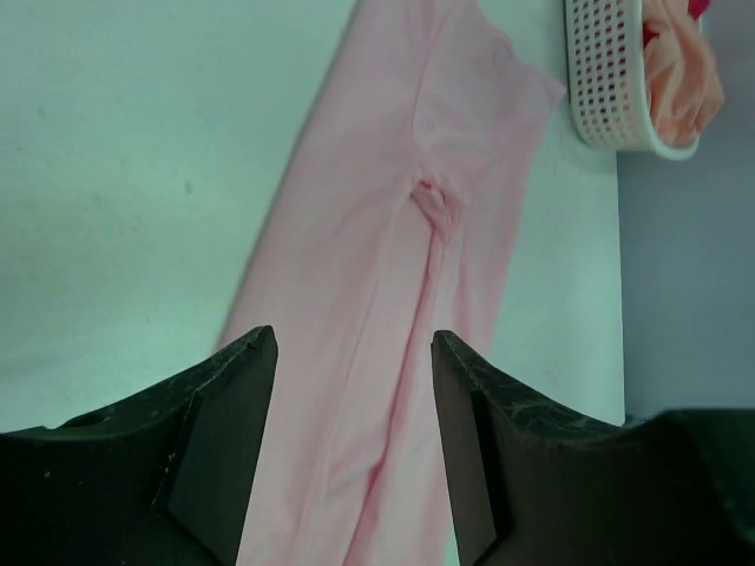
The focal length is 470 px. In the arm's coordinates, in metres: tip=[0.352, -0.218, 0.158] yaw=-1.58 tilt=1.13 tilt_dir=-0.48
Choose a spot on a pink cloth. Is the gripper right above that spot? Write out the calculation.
Pink cloth: at (386, 244)
Where the gripper would land: (184, 327)
Error right in the image ≈ 0.145 m
Error up in the image ≈ 0.058 m
Image right, in the arm's axes = (cos(yaw), sin(yaw)) = (cos(-1.58), sin(-1.58)) = (-0.009, -1.000)
Image up, in the arm's axes = (-sin(yaw), cos(yaw)) = (1.000, -0.009)
Move = error right × image right + error up × image up = 0.145 × (-0.009, -1.000) + 0.058 × (1.000, -0.009) = (0.057, -0.146) m
Goal = tip + move = (0.352, -0.218) + (0.057, -0.146) = (0.409, -0.364) m
Length of the move = √(0.057² + (-0.146)²) = 0.157 m
Lined up (within 0.02 m)? 0.157 ≥ 0.02, so no
